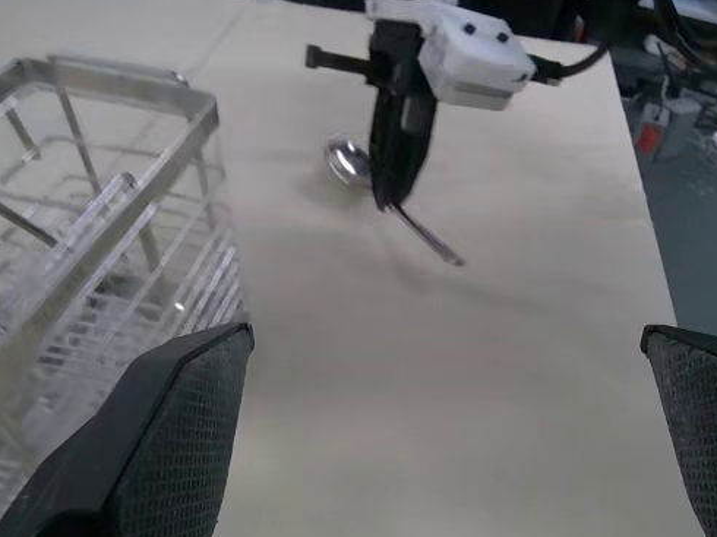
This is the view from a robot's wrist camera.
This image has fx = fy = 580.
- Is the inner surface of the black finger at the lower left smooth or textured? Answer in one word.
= Textured
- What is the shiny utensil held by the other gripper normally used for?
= It is normally used for eating, stirring or serving food.
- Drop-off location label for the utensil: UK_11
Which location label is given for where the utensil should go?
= The utensil should go to UK_11.
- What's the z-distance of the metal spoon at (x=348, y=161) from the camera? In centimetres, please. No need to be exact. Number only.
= 40
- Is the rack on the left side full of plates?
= No, there are no plates filling the rack.
